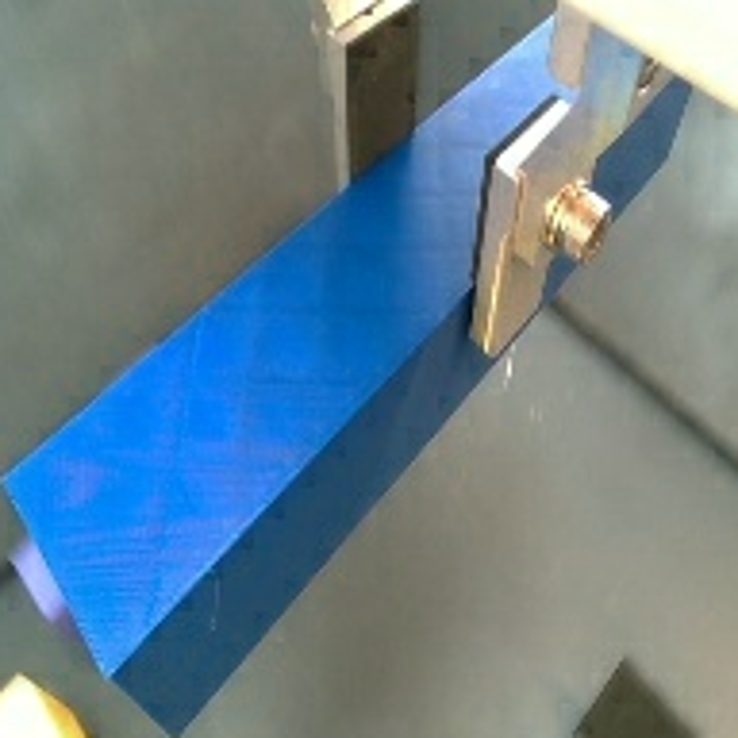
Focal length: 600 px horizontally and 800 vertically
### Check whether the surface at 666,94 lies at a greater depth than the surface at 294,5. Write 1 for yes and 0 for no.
0

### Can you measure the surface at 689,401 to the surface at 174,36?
37.8 centimeters

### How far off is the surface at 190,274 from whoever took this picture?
39.8 centimeters

